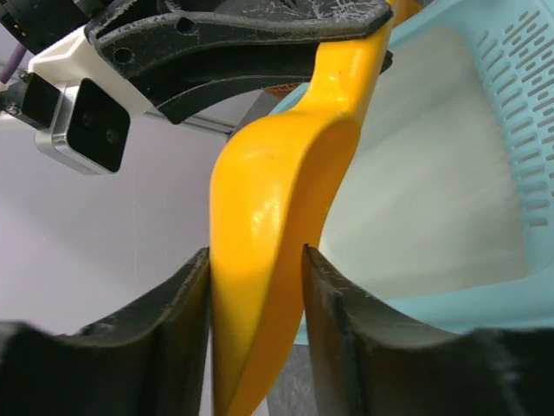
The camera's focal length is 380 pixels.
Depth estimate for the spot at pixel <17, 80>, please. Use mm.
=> 183
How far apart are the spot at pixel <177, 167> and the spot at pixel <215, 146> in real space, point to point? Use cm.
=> 14.1
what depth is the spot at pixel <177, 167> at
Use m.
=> 0.869
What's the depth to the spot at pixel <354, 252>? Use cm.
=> 56.0
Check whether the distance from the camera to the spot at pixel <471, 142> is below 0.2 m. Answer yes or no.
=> no
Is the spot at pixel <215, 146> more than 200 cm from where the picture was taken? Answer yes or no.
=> no
